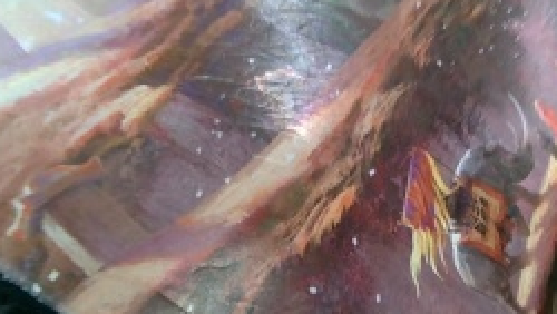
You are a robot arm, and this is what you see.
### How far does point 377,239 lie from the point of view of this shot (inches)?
Around 2.9 inches.

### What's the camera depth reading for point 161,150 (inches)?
Around 2.7 inches.

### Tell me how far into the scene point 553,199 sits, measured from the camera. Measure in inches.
Around 3.4 inches.

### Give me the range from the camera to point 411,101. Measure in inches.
Around 3.3 inches.

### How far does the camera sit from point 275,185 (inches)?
Around 2.9 inches.

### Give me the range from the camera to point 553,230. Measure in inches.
Around 3.3 inches.

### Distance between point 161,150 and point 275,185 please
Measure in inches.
Around 0.7 inches.

